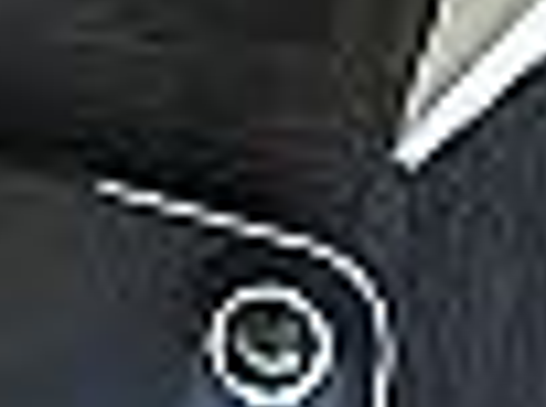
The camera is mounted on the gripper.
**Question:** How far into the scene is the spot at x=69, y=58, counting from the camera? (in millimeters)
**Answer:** 742

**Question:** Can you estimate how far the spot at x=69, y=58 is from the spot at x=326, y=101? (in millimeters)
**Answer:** 208

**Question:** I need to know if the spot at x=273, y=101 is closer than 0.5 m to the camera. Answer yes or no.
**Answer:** No

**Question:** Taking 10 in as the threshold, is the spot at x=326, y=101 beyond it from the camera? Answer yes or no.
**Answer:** Yes

